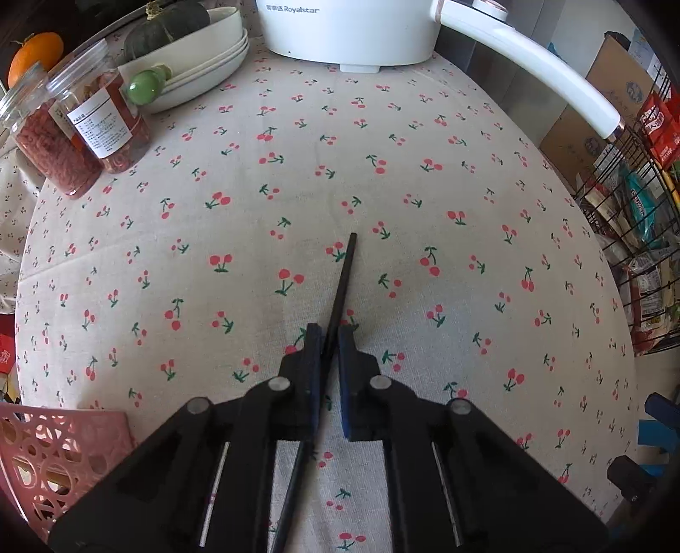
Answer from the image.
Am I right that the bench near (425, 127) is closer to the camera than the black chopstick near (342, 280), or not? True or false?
false

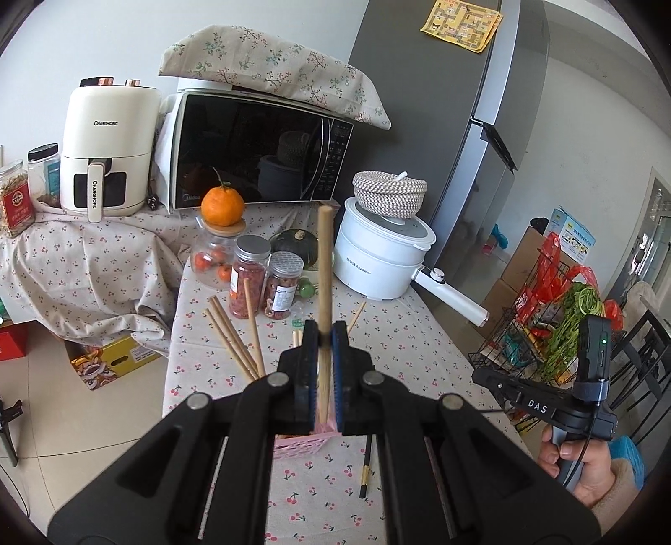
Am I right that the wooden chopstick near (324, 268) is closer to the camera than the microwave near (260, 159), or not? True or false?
true

